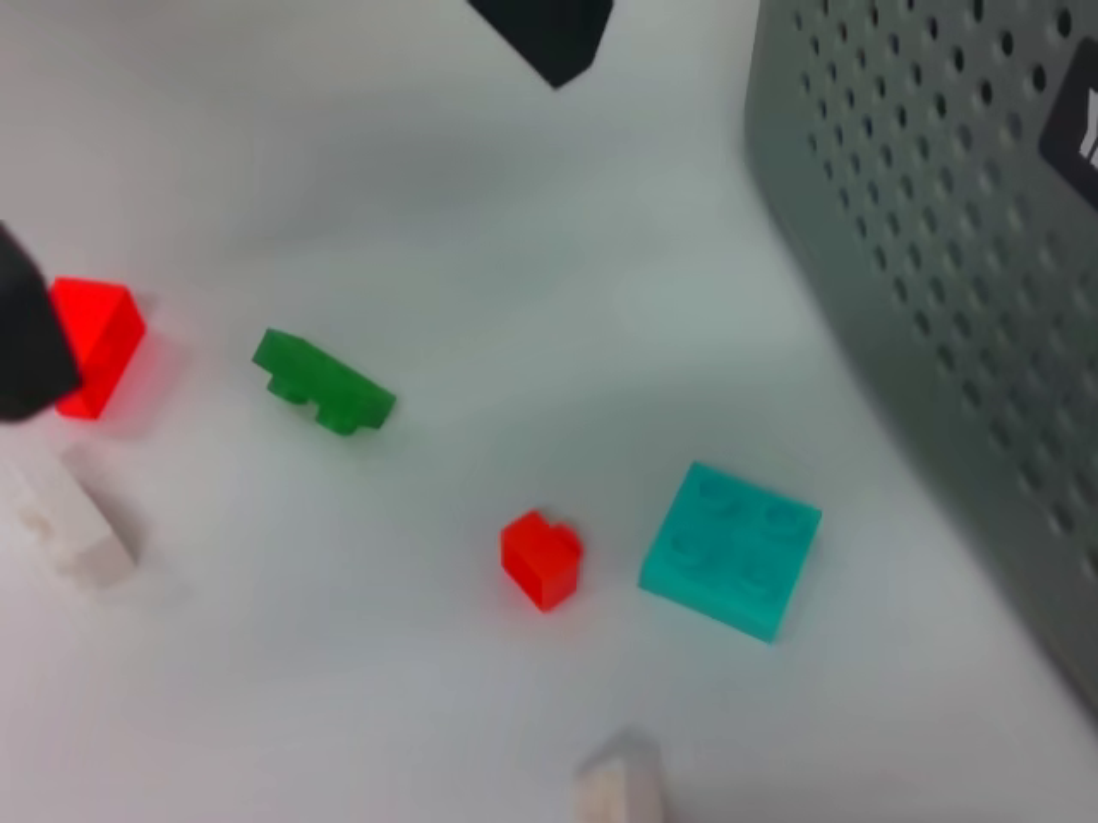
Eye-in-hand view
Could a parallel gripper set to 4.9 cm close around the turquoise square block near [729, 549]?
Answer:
Yes
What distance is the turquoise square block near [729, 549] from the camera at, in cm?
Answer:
Maybe 22.7 cm.
